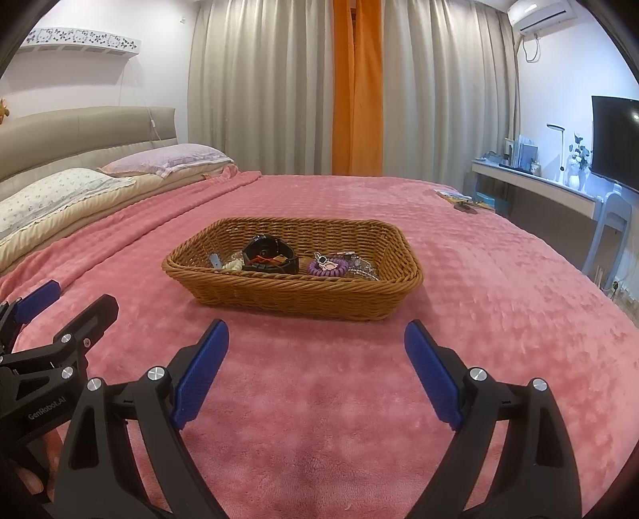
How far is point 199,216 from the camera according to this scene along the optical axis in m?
0.627

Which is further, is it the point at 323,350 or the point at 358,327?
the point at 358,327

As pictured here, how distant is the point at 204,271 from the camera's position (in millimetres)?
230

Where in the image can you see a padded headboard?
(80,132)

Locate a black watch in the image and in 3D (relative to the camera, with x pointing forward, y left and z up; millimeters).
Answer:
(270,256), at (317, 63, 5)

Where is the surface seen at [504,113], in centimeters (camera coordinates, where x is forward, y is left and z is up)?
(148.7, -173.8, 136.6)

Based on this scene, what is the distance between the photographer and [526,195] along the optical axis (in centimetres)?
152.2

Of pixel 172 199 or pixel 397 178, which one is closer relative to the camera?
pixel 172 199

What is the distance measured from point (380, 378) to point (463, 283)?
0.714ft

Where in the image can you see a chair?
[611, 224]

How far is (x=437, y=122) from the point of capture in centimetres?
168.8

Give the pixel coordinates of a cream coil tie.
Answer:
(233,264)

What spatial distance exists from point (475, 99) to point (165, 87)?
2709 mm

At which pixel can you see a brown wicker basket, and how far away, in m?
[296, 294], 0.231 m

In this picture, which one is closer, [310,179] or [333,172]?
[310,179]

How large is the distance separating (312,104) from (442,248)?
1.820m

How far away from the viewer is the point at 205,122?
189.2 cm

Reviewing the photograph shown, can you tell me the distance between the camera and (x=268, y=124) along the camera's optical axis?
1.845m

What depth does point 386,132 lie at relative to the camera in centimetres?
180.7

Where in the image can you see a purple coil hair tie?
(328, 266)

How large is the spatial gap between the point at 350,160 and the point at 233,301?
74.05 inches

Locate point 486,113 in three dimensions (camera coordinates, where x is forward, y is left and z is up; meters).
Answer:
(1.538, -1.511, 1.314)

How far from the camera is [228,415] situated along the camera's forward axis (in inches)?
5.89
